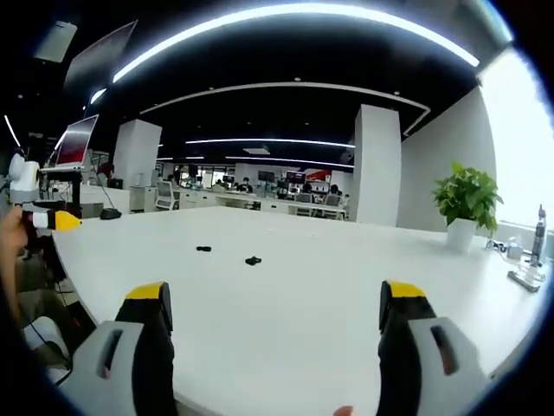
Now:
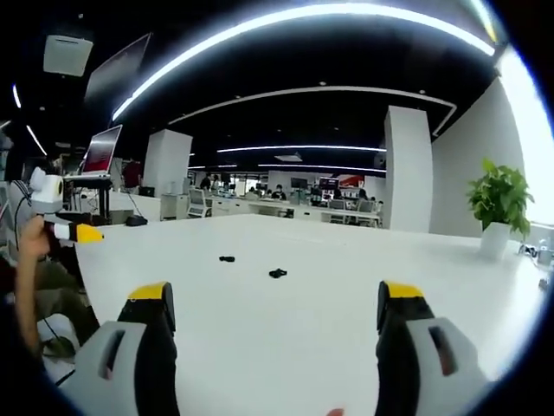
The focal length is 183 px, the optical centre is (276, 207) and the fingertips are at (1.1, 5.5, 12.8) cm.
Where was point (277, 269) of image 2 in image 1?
[252, 257]
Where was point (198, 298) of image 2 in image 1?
[184, 287]
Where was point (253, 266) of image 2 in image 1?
[230, 256]
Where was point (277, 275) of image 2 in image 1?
[253, 263]
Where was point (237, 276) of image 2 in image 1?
[216, 266]
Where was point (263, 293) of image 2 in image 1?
[244, 284]
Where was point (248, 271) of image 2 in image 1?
[226, 262]
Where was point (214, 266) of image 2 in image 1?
[192, 256]
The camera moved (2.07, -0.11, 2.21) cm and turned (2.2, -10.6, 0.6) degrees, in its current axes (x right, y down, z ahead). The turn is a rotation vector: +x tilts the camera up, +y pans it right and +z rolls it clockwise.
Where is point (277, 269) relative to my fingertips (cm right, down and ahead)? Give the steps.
Same point in image 1: (252, 257)
Lens distortion: small
With the camera's turn undone = (252, 257) rotated by (-2.2, 10.6, -0.6) degrees = (286, 264)
Shift in x = 286 - 277 = 9 px, too small to triangulate
Depth ≈ 34.8 cm
Right of the camera ≈ 0.2 cm
Down from the camera ≈ 12.3 cm
From the fingertips = (right, down, depth) - fingertips = (0.2, 12.3, 34.8) - (1.1, 5.5, 12.8) = (-0.9, 6.8, 22.0) cm
Between the fingers? no
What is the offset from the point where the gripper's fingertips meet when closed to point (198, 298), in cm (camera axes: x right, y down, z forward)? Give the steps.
Same point in image 1: (184, 287)
Lens distortion: too large to triangulate
Depth ≈ 20.8 cm
Right of the camera ≈ -10.5 cm
Down from the camera ≈ 12.2 cm
From the fingertips = (right, down, depth) - fingertips = (-10.5, 12.2, 20.8) - (1.1, 5.5, 12.8) = (-11.6, 6.7, 8.0) cm
Between the fingers? no
